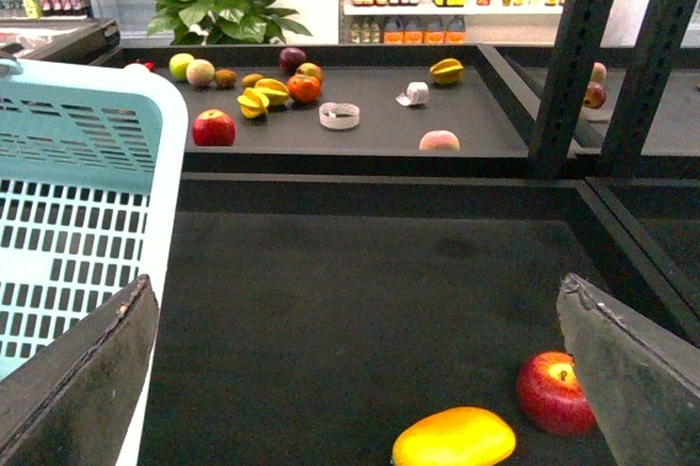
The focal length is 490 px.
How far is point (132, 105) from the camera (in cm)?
34.2
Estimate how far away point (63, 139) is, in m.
0.397
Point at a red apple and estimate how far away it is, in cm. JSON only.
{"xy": [213, 128], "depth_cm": 102.7}
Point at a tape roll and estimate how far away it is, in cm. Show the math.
Pixel: (340, 116)
Edge pixels: (319, 116), (359, 116)
Apparent size = 359 - 319 = 40 px
True size ≈ 9.5 cm
Depth = focal length × true size / apparent size = 490 × 9.5 / 40 = 116.4 cm
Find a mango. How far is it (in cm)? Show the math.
Pixel: (454, 439)
Edge pixels: (399, 435), (514, 435)
Apparent size = 514 - 399 = 115 px
True size ≈ 11.3 cm
Depth = focal length × true size / apparent size = 490 × 11.3 / 115 = 48.1 cm
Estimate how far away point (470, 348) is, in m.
0.605
